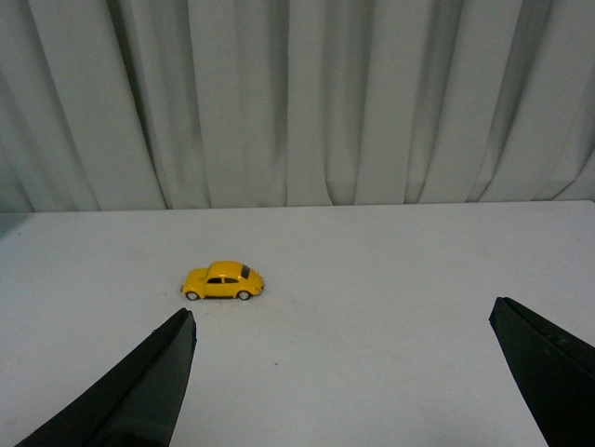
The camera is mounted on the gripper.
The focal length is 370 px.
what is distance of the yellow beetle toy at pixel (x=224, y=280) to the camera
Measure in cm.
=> 46.2 cm
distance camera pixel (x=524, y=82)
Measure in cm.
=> 55.8 cm
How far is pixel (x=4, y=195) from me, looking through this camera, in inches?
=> 25.5 in
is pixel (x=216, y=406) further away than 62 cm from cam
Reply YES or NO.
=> NO
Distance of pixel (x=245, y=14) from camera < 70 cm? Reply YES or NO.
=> YES
